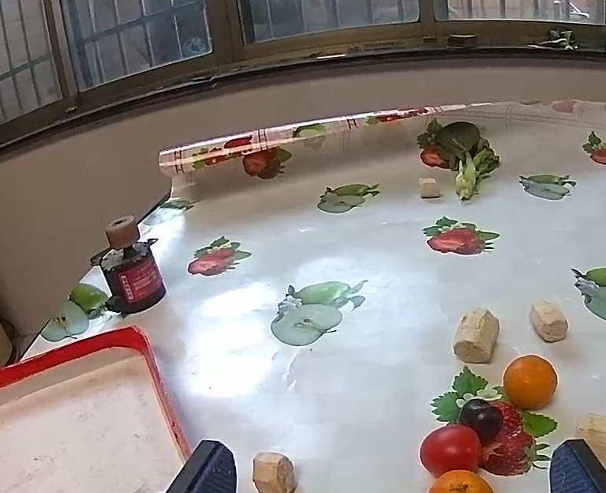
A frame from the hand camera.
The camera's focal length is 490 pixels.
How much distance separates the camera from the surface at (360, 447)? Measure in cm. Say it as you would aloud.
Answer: Twenty-eight centimetres.
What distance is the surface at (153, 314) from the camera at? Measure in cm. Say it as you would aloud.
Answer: Forty-eight centimetres.
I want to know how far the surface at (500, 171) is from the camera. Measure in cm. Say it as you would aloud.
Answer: Sixty-five centimetres.
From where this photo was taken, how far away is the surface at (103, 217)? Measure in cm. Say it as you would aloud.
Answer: One hundred seventy-four centimetres.
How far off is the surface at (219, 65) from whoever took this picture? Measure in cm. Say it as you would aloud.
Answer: One hundred fifty-five centimetres.
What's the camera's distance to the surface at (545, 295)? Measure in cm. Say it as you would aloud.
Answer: Thirty-eight centimetres.
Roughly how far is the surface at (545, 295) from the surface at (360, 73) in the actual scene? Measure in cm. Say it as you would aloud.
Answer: One hundred sixteen centimetres.
